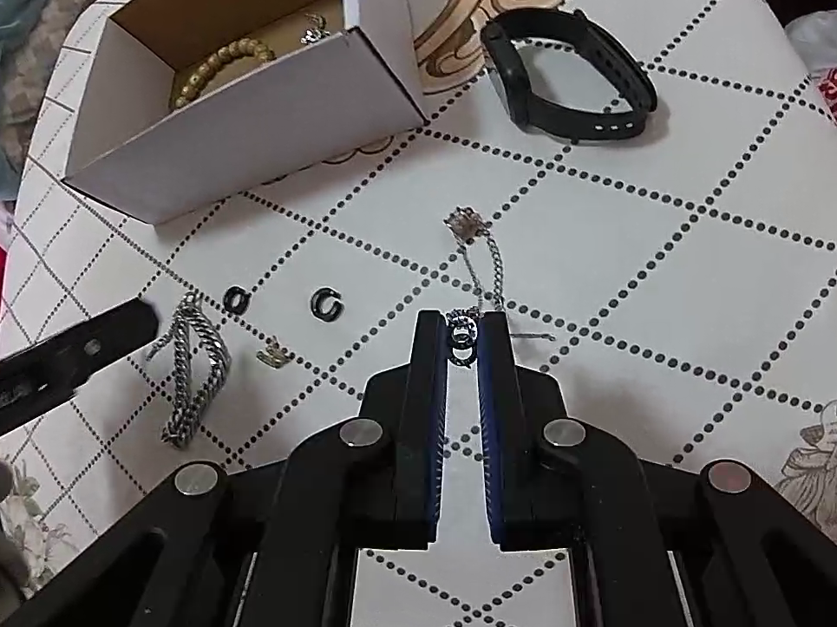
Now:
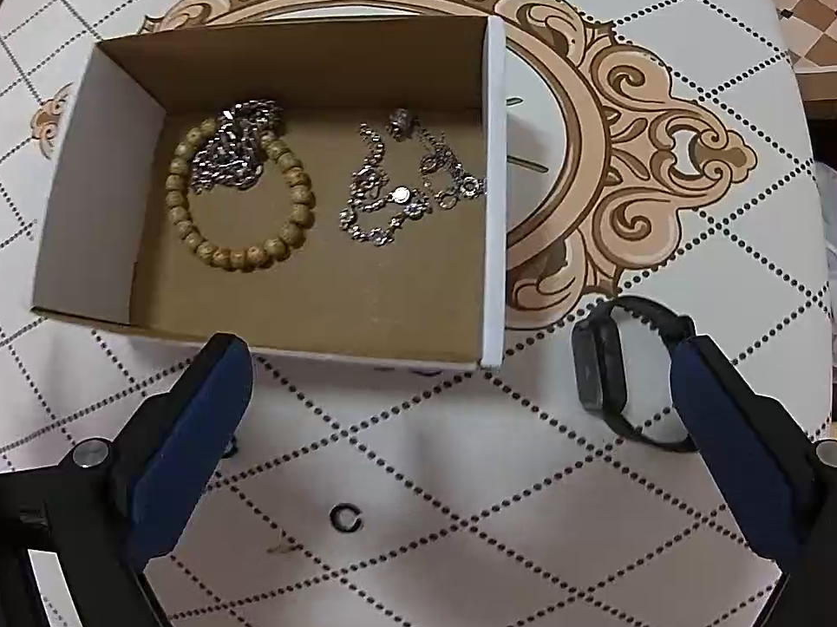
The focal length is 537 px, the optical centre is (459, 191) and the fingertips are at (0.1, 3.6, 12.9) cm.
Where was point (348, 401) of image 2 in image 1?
[317, 198]
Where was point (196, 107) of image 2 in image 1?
[194, 60]
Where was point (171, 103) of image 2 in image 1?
[177, 63]
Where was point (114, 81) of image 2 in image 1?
[125, 43]
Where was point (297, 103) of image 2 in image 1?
[263, 23]
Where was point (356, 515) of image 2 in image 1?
[335, 299]
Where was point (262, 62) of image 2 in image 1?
out of view
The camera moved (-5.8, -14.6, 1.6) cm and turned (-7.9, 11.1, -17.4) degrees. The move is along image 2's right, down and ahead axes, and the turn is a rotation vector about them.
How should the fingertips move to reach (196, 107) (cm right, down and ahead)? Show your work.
Same point in image 1: (194, 60)
Lens distortion: too large to triangulate
Depth by eye ≈ 24.8 cm
Right of the camera ≈ -13.4 cm
Down from the camera ≈ -4.3 cm
Offset = (right, down, depth) - fingertips = (-13.4, -4.3, 24.8) - (0.1, 3.6, 12.9) = (-13.5, -7.9, 11.9) cm
Between the fingers? no
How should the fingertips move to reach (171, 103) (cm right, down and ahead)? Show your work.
Same point in image 1: (177, 63)
Lens distortion: too large to triangulate
Depth by eye ≈ 24.3 cm
Right of the camera ≈ -14.7 cm
Down from the camera ≈ -4.5 cm
Offset = (right, down, depth) - fingertips = (-14.7, -4.5, 24.3) - (0.1, 3.6, 12.9) = (-14.8, -8.1, 11.4) cm
Between the fingers? no
